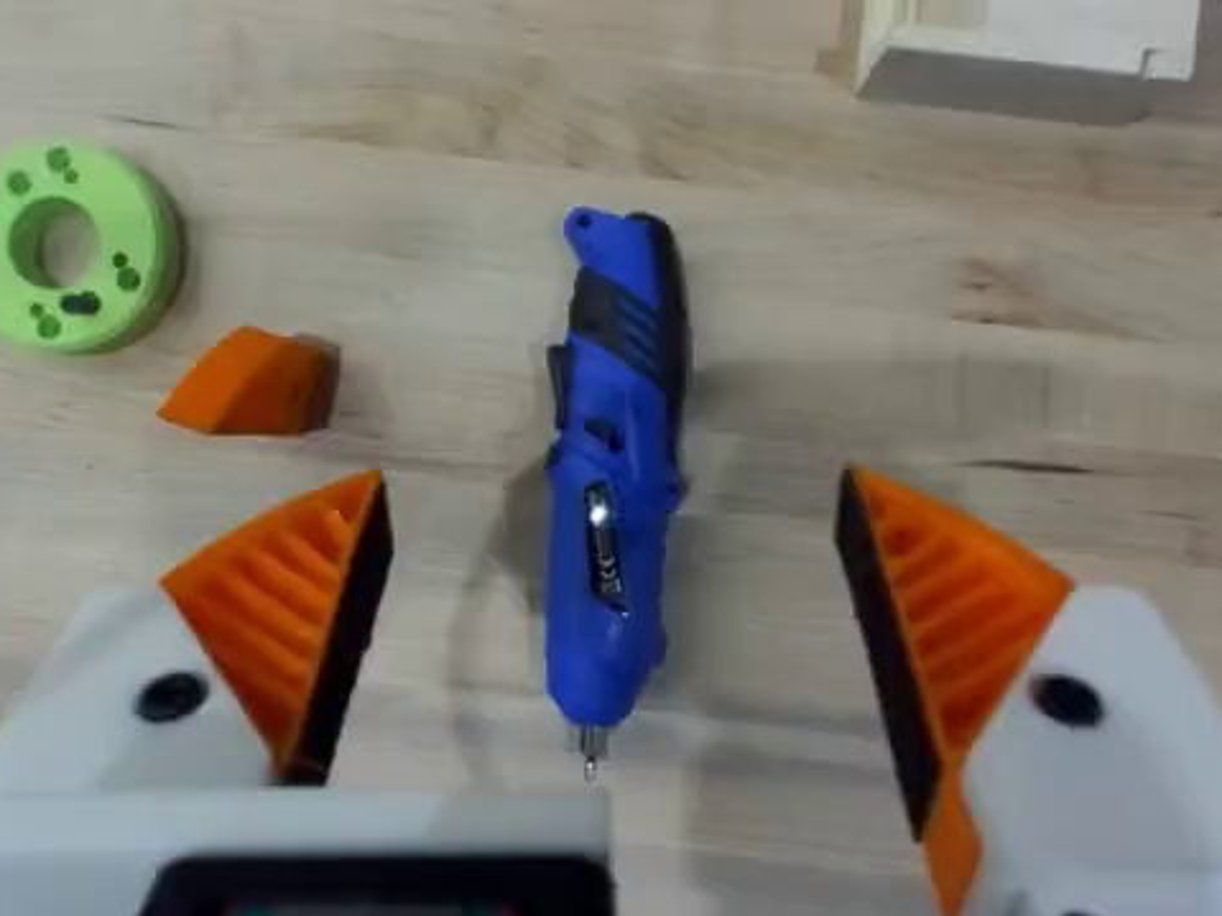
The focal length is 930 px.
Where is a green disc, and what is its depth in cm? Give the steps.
Position in the image: (59, 177)
Opposite edges: (66, 141), (66, 350)
Span in pixels = 350 − 141 = 209 px
True span ≈ 8.6 cm
Distance = focal length × true span ÷ span in pixels = 930 × 8.6 ÷ 209 = 38.3 cm
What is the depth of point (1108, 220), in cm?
39.2
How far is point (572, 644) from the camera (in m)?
0.36
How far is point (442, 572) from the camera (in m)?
0.40
